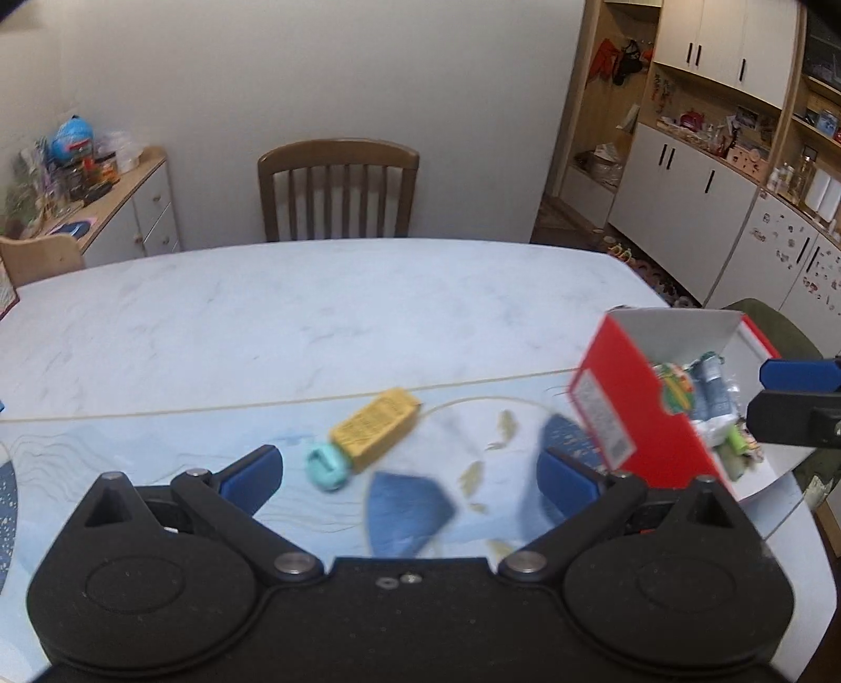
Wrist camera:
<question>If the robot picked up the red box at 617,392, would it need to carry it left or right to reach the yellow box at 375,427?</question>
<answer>left</answer>
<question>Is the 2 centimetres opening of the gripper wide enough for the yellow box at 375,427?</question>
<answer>no</answer>
